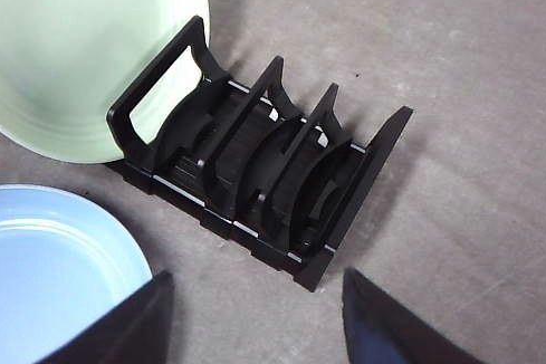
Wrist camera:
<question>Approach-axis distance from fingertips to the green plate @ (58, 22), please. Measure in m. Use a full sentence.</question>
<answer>The green plate @ (58, 22) lies ahead of the gripper tips, along the gripper axis, by 0.244 m.</answer>
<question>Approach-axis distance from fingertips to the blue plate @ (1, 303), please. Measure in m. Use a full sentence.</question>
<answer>The blue plate @ (1, 303) lies ahead of the gripper tips, along the gripper axis, by 0.167 m.</answer>
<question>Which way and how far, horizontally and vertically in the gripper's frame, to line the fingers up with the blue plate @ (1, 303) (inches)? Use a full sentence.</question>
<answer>It's 6.5 in to the left and 5.0 in down in the gripper's frame.</answer>
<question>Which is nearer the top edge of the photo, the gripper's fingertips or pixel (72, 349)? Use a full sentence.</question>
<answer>The gripper's fingertips are closer to the top edge than pixel (72, 349).</answer>
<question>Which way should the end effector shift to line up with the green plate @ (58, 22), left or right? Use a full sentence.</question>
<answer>Compared with the jaws, the green plate @ (58, 22) is off to the left.</answer>
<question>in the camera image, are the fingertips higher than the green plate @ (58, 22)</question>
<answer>No.</answer>
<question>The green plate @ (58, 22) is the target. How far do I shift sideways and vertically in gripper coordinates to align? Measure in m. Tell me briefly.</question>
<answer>Shift 0.132 m to the left and 0.039 m up.</answer>
